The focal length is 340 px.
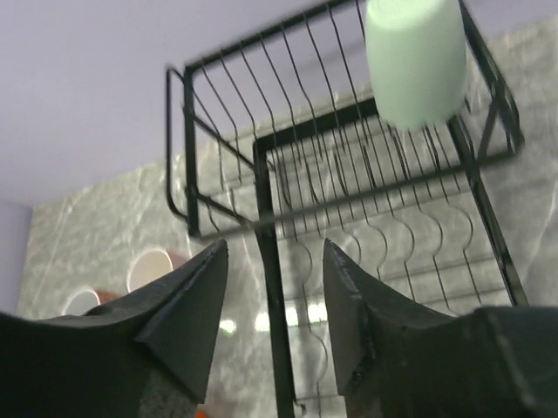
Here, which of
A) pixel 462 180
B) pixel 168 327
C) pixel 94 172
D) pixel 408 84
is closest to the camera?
pixel 168 327

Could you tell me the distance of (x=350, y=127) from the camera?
1.808ft

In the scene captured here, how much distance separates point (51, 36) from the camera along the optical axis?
427 mm

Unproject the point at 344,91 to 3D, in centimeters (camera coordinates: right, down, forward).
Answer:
(9.9, -19.5, 57.1)

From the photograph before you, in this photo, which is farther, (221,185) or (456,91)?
(221,185)

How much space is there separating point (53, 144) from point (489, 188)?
2.387ft

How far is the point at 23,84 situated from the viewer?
0.494m

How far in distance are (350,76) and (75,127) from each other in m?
0.479

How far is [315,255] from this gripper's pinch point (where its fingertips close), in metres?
0.370

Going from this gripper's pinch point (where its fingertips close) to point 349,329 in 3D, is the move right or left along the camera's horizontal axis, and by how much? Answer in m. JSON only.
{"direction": "right", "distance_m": 0.021}

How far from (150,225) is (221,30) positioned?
0.386 m

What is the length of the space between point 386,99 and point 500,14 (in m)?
0.340

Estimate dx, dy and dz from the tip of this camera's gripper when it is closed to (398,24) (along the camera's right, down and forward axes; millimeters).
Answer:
(79, -137, 70)

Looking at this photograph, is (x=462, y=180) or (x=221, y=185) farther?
(x=221, y=185)

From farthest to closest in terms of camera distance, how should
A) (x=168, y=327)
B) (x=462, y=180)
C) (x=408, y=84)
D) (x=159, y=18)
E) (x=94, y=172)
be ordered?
(x=94, y=172)
(x=462, y=180)
(x=159, y=18)
(x=408, y=84)
(x=168, y=327)

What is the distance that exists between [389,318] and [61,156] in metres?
0.765

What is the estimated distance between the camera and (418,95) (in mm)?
266

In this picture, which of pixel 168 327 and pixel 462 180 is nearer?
pixel 168 327

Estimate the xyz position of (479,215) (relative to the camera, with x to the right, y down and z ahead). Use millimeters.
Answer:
(249, 10, 436)

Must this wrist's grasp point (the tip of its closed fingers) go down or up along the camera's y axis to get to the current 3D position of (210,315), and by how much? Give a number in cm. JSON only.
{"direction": "down", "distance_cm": 1.9}

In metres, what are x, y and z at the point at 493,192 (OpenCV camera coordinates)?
(0.270, -0.019, 0.443)

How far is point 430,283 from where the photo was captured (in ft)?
1.438

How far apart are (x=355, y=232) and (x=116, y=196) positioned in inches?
20.40

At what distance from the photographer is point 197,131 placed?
0.648 metres

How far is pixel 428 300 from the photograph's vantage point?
432mm

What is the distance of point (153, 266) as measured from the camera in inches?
20.40

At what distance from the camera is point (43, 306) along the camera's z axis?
2.342ft
